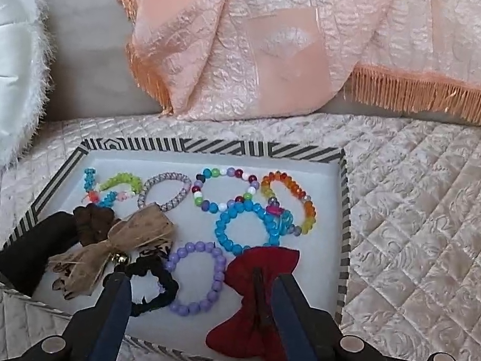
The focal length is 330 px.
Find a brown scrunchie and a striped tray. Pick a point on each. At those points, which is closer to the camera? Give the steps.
Brown scrunchie: pixel (93, 223), depth ≈ 32.2 cm
Striped tray: pixel (344, 204), depth ≈ 27.0 cm
Comparison: 27.0 < 32.2
Closer to the camera: striped tray
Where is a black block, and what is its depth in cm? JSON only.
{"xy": [35, 254], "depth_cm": 30.1}
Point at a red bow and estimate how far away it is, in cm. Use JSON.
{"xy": [247, 299], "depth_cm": 24.5}
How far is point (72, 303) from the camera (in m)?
0.286
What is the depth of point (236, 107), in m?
0.439
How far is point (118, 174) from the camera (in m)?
0.392
